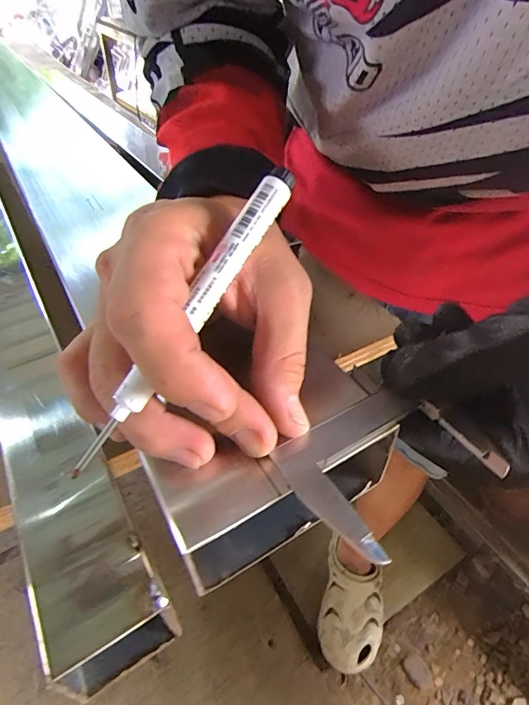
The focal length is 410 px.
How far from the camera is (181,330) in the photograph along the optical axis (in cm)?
12.1

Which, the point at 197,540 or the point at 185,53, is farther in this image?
the point at 185,53

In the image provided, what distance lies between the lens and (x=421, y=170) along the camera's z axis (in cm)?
27.3

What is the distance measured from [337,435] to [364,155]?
0.211 m

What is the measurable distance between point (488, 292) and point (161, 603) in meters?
0.375

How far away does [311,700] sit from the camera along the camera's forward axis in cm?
74.6

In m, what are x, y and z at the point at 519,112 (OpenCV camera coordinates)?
(0.132, -0.124, 0.210)

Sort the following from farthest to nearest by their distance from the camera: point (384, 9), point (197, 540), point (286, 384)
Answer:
1. point (384, 9)
2. point (286, 384)
3. point (197, 540)

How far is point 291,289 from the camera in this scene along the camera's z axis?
0.534ft

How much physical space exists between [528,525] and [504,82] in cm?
96.3

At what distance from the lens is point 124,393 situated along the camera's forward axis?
0.130 meters

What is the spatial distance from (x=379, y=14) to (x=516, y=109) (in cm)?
8.6

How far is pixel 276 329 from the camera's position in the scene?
0.530 feet

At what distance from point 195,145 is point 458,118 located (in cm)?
14.6

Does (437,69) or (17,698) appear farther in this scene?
(17,698)

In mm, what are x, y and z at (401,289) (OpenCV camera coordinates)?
(128, -59, 382)

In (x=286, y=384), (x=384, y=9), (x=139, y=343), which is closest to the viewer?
(x=139, y=343)

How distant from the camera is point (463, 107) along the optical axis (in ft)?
0.712

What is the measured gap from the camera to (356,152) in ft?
0.935

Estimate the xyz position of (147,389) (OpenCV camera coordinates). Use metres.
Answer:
(-0.038, 0.012, 0.133)

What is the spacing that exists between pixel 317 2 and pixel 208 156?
91 mm

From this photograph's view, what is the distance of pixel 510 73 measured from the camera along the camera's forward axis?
0.633 ft

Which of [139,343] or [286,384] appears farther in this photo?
[286,384]
